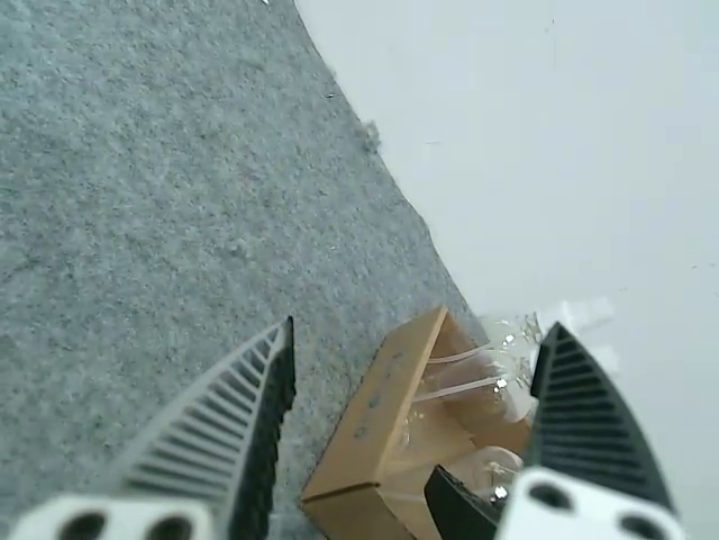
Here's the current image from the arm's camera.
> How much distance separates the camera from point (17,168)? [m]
approx. 0.21 m
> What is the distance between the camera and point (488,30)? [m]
approx. 0.45 m
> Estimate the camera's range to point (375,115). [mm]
approx. 520 mm
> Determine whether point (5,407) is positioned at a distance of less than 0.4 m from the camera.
yes
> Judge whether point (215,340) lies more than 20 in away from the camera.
no
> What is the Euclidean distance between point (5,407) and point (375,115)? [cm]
approx. 43 cm
